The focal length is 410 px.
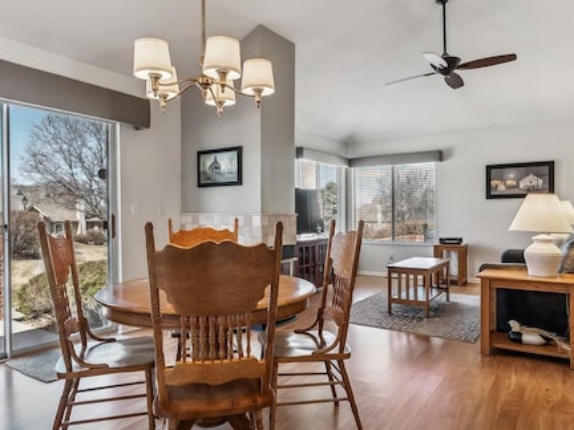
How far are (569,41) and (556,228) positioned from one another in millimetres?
2462

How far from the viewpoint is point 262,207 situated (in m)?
3.81

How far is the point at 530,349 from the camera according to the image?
3.04 meters

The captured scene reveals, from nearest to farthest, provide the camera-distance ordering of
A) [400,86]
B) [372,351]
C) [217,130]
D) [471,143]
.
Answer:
[372,351], [217,130], [400,86], [471,143]

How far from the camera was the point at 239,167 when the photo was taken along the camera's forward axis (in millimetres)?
3907

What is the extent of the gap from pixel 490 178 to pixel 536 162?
0.61 meters

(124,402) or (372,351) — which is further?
(372,351)

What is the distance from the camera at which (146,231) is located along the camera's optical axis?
126 cm

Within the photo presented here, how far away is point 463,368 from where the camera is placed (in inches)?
114

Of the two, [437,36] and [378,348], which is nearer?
[378,348]

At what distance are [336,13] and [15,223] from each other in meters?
3.20

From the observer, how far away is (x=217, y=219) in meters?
4.09

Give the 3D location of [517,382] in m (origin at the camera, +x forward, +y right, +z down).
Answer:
(2.64, 1.47, 1.08)

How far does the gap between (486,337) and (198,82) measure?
109 inches

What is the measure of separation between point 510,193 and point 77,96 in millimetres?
5787

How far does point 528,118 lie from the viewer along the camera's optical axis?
5981 mm

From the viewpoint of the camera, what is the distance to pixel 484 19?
3.98 m

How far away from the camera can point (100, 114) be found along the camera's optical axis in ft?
11.5

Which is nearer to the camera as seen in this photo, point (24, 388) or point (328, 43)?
point (24, 388)

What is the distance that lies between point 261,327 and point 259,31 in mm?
2668

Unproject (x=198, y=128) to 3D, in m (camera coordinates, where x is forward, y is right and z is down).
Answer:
(4.24, -0.91, -0.89)

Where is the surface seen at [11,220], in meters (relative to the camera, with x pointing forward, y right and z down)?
(3.10, -2.11, 0.05)

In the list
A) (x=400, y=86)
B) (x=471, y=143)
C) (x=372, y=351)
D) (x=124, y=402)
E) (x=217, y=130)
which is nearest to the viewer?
(x=124, y=402)
